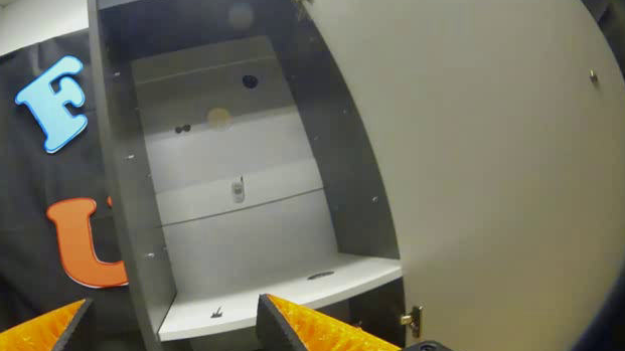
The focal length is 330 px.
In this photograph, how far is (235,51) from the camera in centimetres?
69.0

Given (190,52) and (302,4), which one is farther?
(190,52)

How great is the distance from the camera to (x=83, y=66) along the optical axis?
0.768 m

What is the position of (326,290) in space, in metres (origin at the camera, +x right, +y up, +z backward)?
(0.030, -0.172, -0.416)

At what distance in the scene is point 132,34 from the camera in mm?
484

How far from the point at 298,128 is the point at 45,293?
32.06 inches

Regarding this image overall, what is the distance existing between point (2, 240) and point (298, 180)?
0.821 m

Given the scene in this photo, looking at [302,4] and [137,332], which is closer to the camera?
[302,4]

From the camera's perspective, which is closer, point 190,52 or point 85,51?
point 190,52

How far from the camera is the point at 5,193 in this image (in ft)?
1.941

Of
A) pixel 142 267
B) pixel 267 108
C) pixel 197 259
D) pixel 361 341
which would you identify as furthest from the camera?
pixel 267 108

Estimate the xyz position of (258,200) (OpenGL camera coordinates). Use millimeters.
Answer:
(-106, -56, -628)

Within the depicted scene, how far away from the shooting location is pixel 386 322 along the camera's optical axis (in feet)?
1.569

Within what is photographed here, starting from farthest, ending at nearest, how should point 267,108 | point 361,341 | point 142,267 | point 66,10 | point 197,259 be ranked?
point 66,10, point 267,108, point 197,259, point 142,267, point 361,341

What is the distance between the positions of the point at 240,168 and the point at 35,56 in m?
0.873

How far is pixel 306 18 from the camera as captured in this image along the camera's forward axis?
0.490m

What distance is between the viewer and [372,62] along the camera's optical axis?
1.272 ft

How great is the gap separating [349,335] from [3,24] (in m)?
2.109

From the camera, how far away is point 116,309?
65.1 centimetres

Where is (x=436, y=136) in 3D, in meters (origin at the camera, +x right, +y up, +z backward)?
(0.137, 0.043, -0.327)

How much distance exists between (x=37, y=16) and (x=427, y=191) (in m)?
1.938

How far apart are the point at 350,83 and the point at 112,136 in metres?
0.333

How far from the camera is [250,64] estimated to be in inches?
27.31
